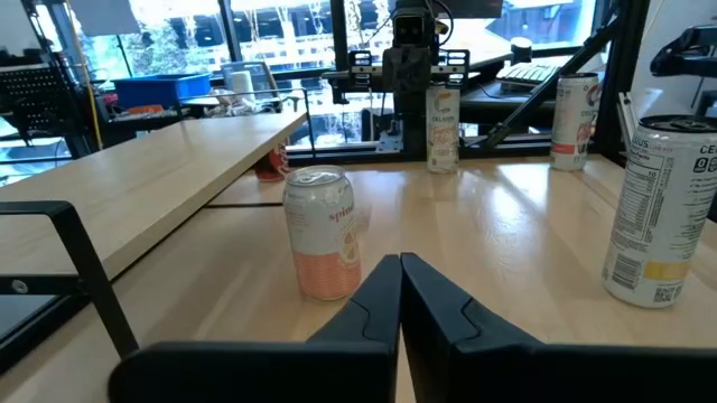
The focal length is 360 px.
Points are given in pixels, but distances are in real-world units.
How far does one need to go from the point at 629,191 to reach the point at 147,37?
12.760 ft

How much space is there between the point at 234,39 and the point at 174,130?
3.26m

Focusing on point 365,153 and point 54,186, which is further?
point 365,153

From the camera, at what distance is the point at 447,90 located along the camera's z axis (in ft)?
1.96

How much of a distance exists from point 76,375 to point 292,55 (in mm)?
3420

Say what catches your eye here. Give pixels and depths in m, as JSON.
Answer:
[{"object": "silver-and-peach can", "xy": [323, 246], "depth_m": 0.317}]

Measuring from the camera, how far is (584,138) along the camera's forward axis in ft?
1.96

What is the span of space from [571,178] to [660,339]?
358 millimetres

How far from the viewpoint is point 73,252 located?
0.16 metres

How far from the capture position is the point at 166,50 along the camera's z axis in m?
3.25

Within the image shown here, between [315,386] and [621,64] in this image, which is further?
[621,64]

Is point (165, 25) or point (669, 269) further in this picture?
point (165, 25)

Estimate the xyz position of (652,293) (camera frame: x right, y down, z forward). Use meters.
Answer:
(0.244, 0.074, 0.301)

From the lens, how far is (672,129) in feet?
0.86

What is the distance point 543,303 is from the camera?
32.8cm

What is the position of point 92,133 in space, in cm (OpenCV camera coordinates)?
(-161.4, -42.9, 215.0)

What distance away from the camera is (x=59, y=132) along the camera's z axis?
2.13 meters

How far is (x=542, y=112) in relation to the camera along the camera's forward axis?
0.74 m
